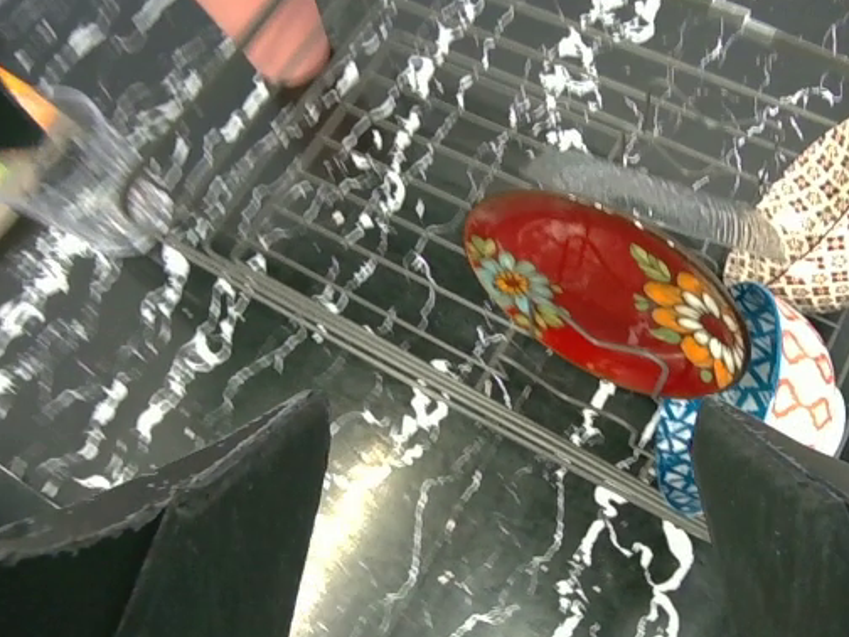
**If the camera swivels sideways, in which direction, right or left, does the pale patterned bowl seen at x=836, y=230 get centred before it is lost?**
right

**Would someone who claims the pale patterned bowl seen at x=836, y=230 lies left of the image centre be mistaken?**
yes

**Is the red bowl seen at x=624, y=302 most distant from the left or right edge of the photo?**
left

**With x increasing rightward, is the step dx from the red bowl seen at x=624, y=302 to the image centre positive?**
no

